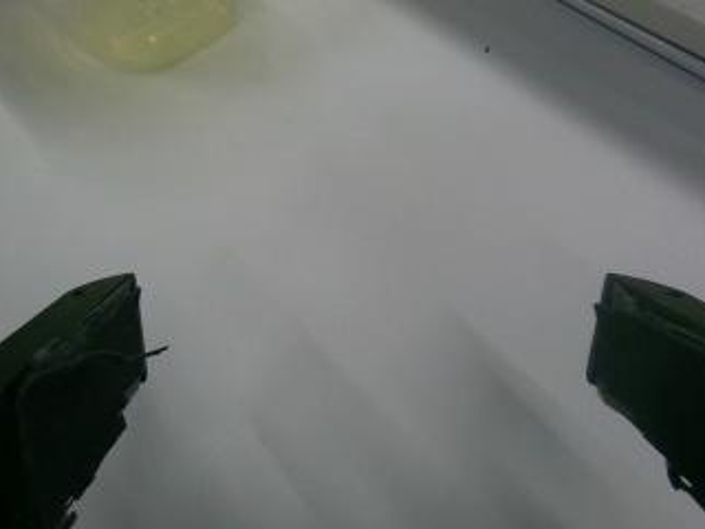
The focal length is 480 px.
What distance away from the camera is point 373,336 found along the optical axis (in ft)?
0.432

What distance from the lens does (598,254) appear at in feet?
0.468

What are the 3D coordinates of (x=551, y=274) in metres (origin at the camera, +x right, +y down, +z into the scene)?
(0.057, 0.003, 0.140)

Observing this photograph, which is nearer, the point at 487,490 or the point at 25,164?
the point at 487,490

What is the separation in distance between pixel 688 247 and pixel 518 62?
0.281ft

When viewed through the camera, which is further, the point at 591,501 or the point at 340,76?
the point at 340,76

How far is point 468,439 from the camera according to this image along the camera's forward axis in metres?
0.119

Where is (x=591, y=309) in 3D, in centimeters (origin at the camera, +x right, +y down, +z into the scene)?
(6.5, 1.2, 13.5)

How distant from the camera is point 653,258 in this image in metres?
0.142

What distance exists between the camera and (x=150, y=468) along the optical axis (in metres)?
0.116

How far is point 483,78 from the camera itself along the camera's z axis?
17.6 cm

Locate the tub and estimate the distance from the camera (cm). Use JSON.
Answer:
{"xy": [137, 23], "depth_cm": 19.3}

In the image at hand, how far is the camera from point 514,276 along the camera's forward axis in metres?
0.140

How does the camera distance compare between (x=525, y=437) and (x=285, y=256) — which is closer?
(x=525, y=437)

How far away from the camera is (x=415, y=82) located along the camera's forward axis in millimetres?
175

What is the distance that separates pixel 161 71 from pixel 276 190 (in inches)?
2.96

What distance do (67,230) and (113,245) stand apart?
18 mm
